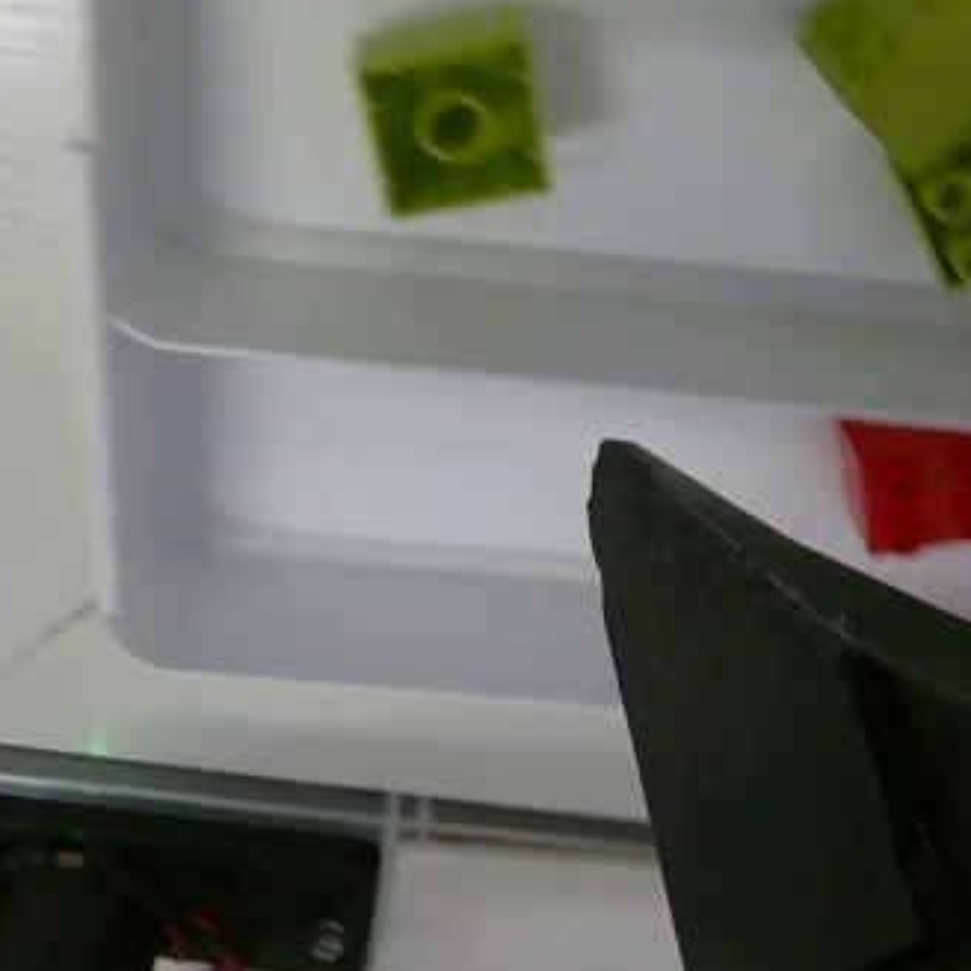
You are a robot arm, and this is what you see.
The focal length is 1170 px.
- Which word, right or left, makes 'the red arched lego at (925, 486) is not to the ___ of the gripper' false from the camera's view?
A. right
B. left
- A
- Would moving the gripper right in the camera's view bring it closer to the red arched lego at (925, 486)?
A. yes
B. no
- A
